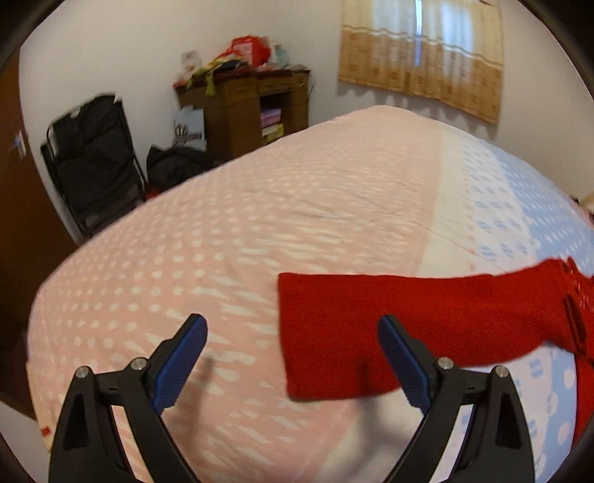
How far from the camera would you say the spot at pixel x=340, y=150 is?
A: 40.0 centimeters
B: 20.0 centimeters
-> A
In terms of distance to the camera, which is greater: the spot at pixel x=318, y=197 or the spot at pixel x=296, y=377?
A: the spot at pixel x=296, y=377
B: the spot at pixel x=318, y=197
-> B
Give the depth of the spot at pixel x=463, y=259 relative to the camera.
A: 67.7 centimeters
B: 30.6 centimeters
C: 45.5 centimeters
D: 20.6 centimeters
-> D
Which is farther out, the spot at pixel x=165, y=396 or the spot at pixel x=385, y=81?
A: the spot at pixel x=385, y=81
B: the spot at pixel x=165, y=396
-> A
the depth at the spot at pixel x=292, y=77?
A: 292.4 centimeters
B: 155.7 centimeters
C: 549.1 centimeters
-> B
